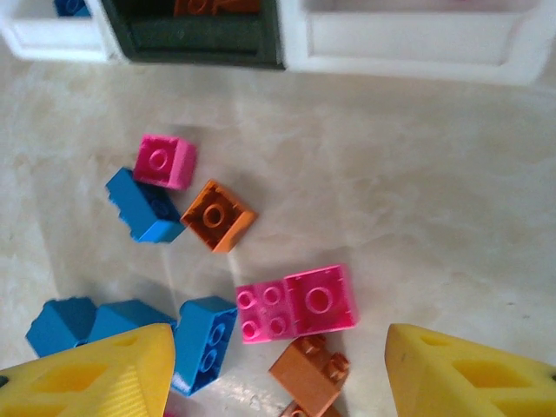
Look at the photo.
Turn the picture a quarter turn clockwise: would the orange brick at pixel (308, 372) be above or below the blue brick at pixel (204, 343)?
below
If a vertical line is drawn on the image halfway between the blue brick at pixel (204, 343) and the orange brick at pixel (308, 372), is the blue brick at pixel (204, 343) to its right or left?
left
